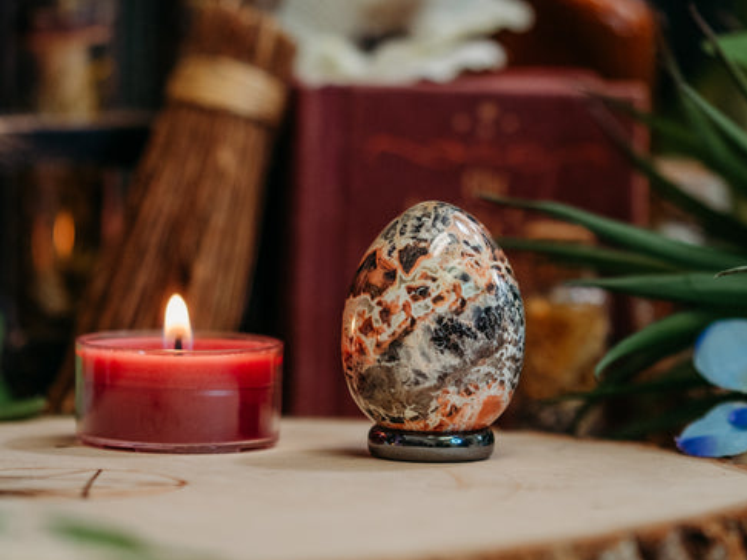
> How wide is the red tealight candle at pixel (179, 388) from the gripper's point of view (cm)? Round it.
4cm
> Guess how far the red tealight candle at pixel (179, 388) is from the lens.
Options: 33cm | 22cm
33cm
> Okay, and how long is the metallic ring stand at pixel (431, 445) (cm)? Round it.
2cm
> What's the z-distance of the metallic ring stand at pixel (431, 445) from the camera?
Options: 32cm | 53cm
32cm
